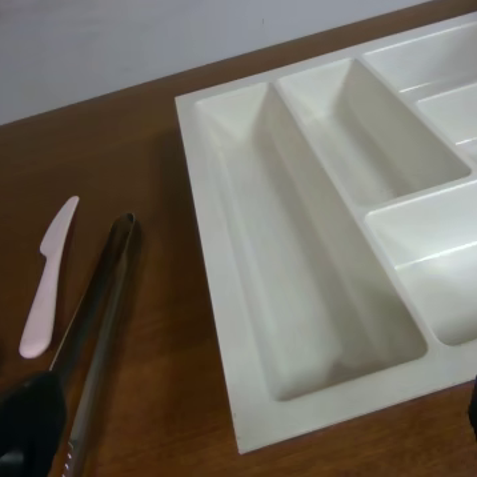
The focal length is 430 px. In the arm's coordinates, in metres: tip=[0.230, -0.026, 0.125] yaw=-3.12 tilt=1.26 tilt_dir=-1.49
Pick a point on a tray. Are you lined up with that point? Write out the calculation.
Tray: pixel (308, 304)
Going straight down, the gripper lands: below the picture
Error right in the picture: about 0.001 m
Error up in the picture: about 0.121 m
Picture right, in the arm's axes = (cos(yaw), sin(yaw)) = (cos(-3.12), sin(-3.12)) = (-1.000, -0.022)
Picture up, in the arm's axes = (-sin(yaw), cos(yaw)) = (0.022, -1.000)
Move = error right * picture right + error up * picture up = 0.001 * (-1.000, -0.022) + 0.121 * (0.022, -1.000) = (0.002, -0.121) m
Goal = tip + move = (0.230, -0.026) + (0.002, -0.121) = (0.232, -0.147) m
Distance to move = sqrt(0.002^2 + (-0.121)^2) = 0.121 m
Lined up (within 0.02 m)? 0.121 >= 0.02, so no
